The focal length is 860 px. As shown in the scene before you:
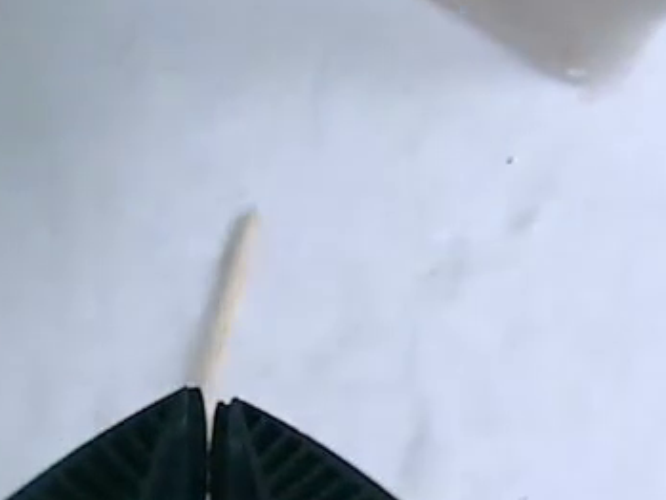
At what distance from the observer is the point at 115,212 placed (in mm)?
247

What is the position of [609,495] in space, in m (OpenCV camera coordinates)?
(0.079, 0.070, 0.257)

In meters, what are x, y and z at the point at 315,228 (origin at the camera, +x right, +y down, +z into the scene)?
(-0.005, -0.006, 0.256)

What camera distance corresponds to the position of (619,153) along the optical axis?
0.904 feet

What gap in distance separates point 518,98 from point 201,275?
11.1cm

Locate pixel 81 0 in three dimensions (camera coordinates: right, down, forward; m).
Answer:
(-0.076, -0.075, 0.257)

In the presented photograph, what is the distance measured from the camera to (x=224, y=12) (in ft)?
0.86

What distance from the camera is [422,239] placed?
26.1 centimetres

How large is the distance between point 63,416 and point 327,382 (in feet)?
0.25

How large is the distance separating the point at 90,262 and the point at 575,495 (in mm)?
154

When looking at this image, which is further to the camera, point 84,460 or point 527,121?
point 527,121

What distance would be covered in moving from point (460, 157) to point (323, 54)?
0.170 feet

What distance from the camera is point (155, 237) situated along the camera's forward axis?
0.25m

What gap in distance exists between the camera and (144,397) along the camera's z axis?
0.24m

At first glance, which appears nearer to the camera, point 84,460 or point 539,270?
point 84,460

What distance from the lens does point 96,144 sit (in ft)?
0.82

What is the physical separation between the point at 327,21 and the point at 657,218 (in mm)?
115

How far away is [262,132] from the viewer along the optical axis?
25.9 centimetres

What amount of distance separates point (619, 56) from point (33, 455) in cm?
21.1

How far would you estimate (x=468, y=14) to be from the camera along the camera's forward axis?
0.28 metres

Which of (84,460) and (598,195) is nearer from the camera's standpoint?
(84,460)
